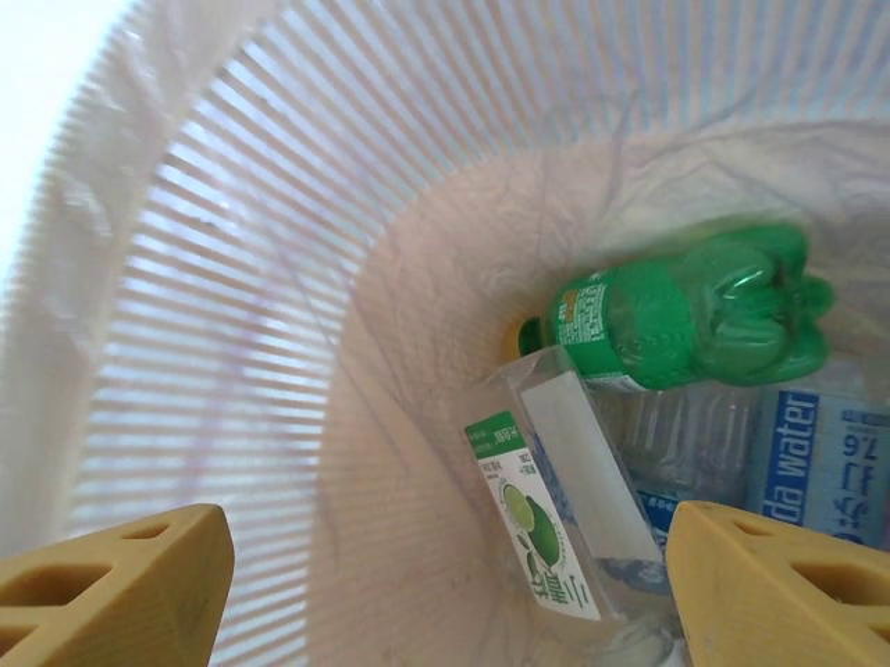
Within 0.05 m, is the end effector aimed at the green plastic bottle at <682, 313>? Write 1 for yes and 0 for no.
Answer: 0
